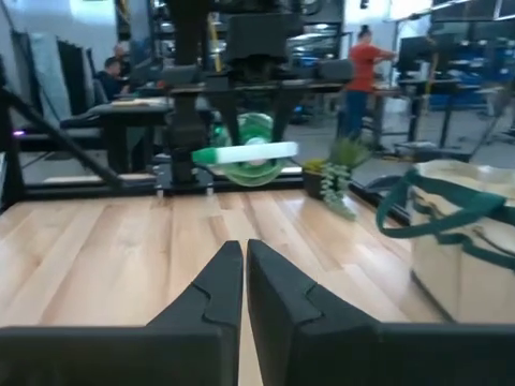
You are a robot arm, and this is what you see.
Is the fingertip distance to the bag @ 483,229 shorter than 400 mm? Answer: yes
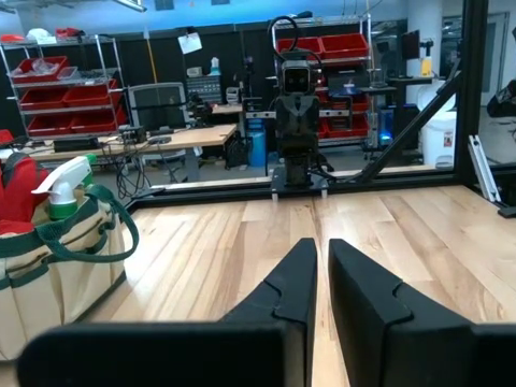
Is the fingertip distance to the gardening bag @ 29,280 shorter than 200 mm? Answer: no
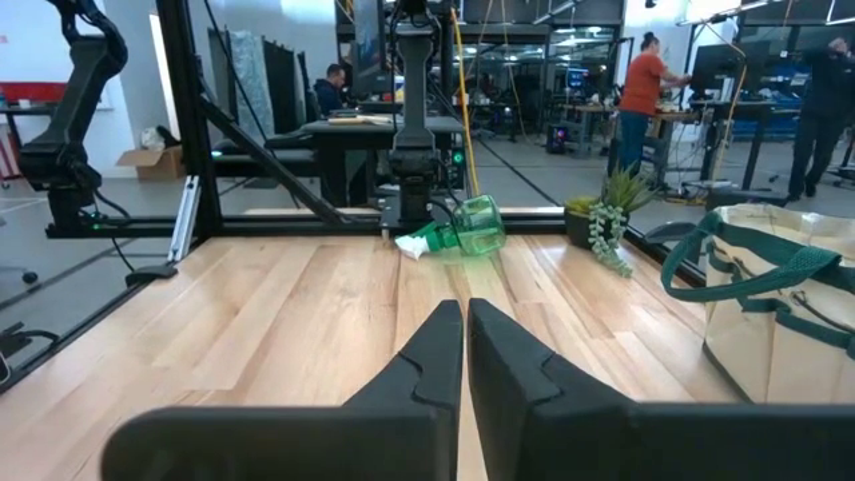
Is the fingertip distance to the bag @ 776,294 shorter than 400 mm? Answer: yes
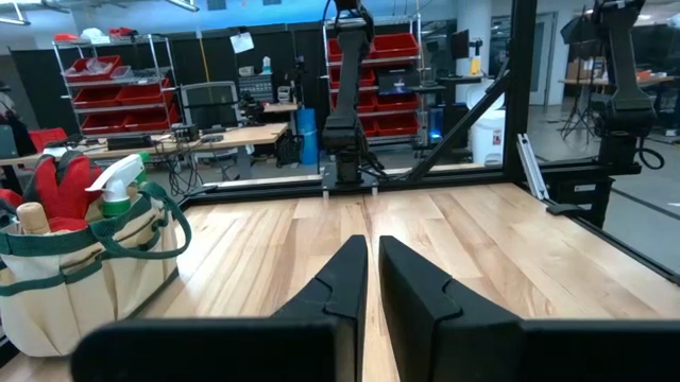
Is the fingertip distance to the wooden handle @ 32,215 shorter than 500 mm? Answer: yes
